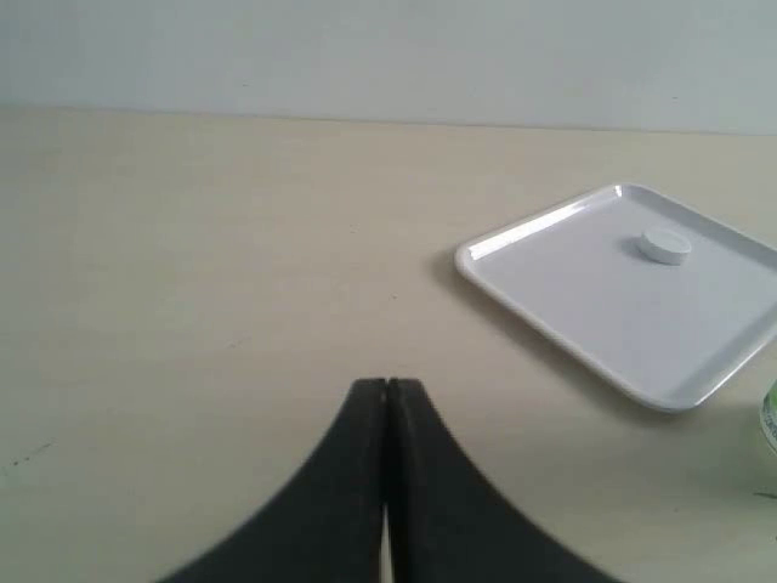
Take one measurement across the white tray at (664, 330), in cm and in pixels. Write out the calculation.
Physical size ≈ 19.9 cm
Opposite edges: (548, 211), (750, 357)
Apparent size = sqrt((750 - 548)^2 + (357 - 211)^2) = 249 px
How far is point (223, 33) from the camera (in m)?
0.628
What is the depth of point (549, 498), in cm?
31.2
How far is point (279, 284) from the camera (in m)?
0.438
